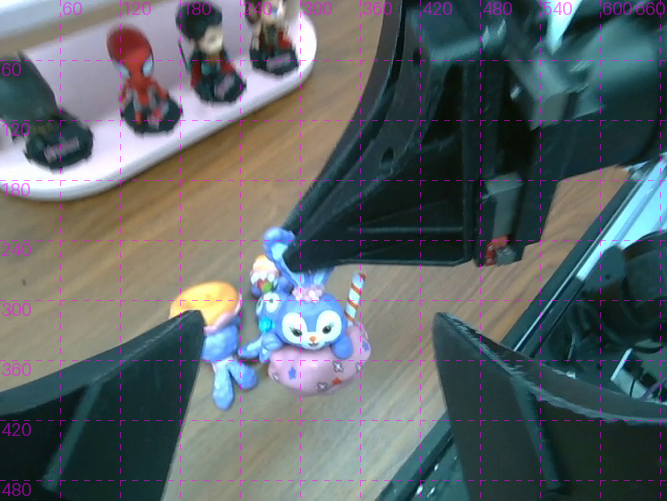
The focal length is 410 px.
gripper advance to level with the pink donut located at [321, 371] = 0.01 meters
